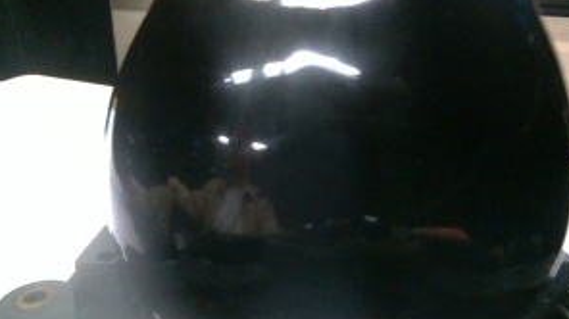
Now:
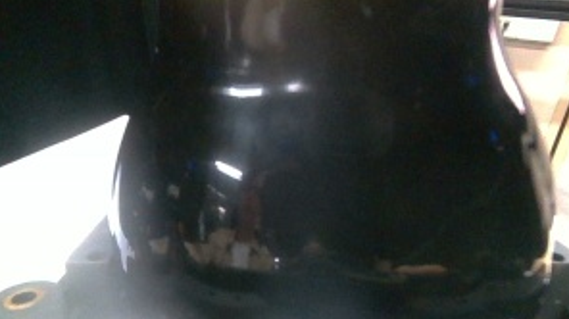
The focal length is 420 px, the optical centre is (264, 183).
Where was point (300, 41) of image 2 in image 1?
out of view
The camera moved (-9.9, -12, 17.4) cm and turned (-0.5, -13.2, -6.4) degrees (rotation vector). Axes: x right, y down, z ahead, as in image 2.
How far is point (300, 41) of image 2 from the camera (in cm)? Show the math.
Match in image 1: out of view, so can't triangulate
Depth by eye ~ 4.9 cm
